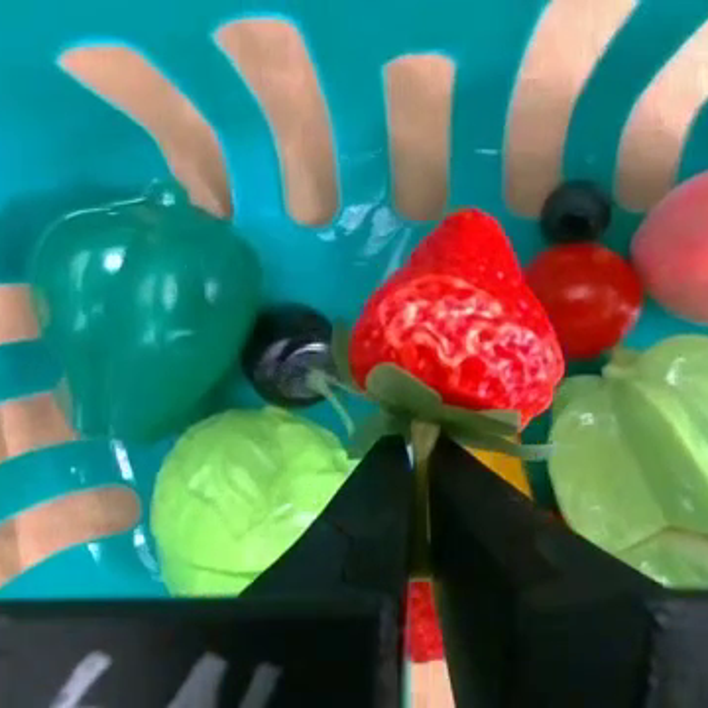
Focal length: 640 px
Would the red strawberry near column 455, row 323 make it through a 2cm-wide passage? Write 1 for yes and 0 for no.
0
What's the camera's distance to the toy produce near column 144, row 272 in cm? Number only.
12.6
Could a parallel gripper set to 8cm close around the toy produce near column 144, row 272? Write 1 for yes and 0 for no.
1
